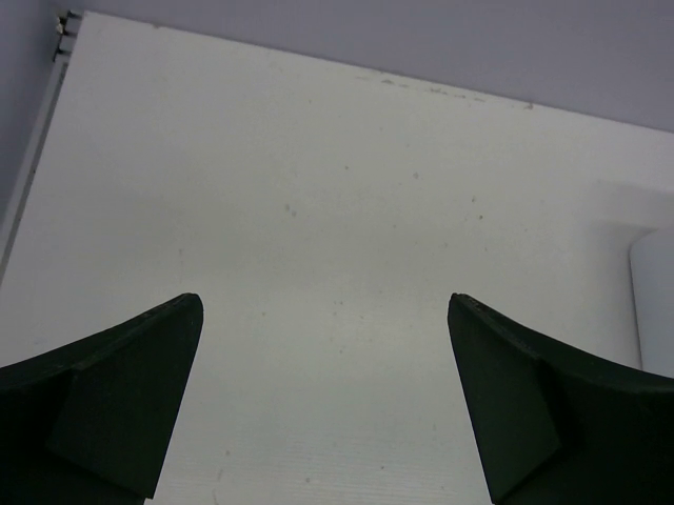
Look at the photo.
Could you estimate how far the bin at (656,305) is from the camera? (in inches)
About 21.1 in.

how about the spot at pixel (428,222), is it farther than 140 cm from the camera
No

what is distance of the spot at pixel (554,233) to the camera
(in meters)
Approximately 0.586 m.

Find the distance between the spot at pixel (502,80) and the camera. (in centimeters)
About 60.9 cm from the camera.

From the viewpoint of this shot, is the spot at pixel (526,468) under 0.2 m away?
Yes

